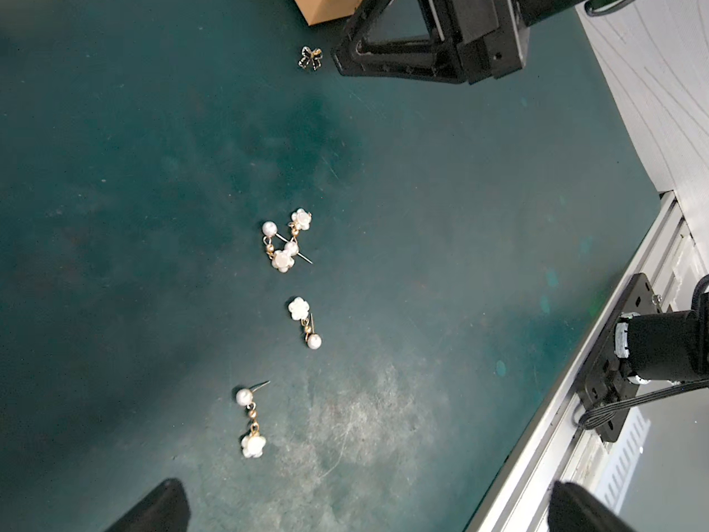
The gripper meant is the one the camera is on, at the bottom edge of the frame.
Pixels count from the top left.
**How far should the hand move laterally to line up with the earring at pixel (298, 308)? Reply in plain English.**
The sideways correction needed to align the end effector with the earring at pixel (298, 308) is 4.2 centimeters to the left.

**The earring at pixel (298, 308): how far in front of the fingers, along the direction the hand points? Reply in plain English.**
Along the tool axis, the earring at pixel (298, 308) sits beyond the tool tip by 12.6 centimeters.

